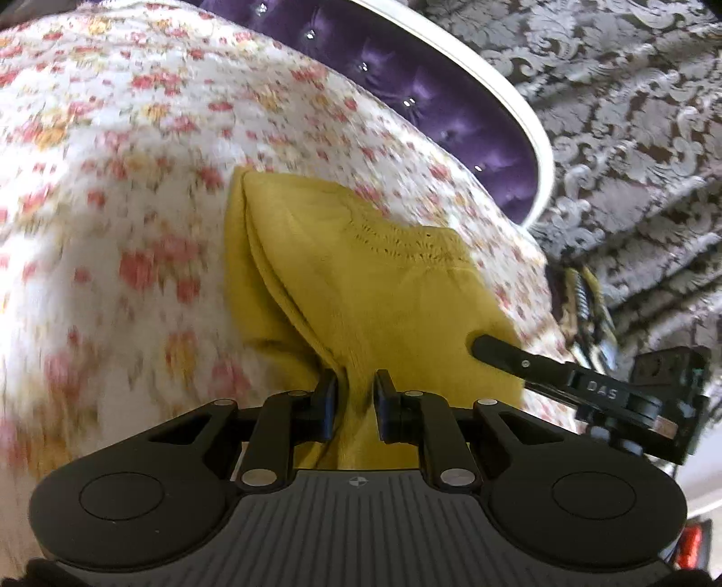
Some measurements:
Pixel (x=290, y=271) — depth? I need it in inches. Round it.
7 inches
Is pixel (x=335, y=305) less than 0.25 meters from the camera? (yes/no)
yes
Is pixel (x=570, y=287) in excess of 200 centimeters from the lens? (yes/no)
no
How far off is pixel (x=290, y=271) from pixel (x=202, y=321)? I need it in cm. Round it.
6 centimeters
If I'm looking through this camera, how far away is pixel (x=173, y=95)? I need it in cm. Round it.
24 centimeters
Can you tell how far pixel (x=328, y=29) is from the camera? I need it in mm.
395 millimeters
